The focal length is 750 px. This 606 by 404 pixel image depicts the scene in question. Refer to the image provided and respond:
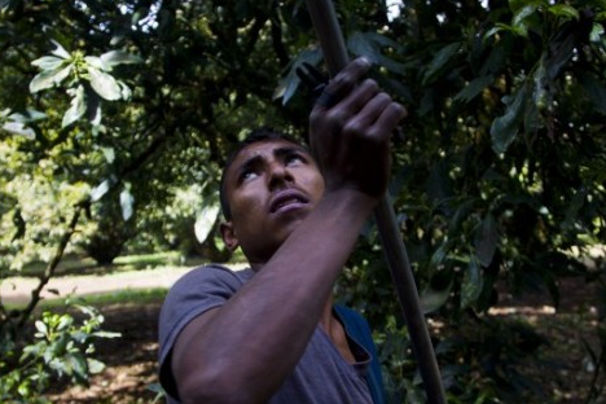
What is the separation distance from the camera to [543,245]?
117 inches

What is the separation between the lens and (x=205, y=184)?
3312 millimetres

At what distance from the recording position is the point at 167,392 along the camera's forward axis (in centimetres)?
106

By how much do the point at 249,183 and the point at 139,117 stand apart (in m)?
3.44

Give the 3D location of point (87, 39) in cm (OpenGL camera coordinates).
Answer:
(-98, 74, -343)

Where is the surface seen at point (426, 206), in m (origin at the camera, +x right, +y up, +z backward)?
(0.45, -0.02, -2.73)

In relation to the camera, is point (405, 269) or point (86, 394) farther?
point (86, 394)

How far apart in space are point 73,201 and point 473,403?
9.89ft

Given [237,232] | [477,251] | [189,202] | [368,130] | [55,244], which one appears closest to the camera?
[368,130]

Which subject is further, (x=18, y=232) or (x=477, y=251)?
(x=18, y=232)

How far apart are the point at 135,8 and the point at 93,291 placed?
11.1 meters

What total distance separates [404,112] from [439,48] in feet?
4.67

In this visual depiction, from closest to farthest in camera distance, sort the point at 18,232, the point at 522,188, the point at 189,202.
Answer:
the point at 522,188 < the point at 18,232 < the point at 189,202

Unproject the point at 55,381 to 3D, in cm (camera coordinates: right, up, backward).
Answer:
(-213, -154, -637)

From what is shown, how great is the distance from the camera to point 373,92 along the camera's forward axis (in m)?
1.05

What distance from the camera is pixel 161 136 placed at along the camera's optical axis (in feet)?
14.2

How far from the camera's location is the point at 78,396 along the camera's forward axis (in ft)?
20.0

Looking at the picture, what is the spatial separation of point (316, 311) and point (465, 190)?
1.58m

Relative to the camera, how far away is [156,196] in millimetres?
4815

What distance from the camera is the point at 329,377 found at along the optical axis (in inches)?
51.9

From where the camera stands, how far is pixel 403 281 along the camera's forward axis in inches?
48.9

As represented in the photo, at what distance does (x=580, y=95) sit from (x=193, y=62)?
5.52ft

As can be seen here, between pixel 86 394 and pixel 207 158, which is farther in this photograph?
pixel 86 394
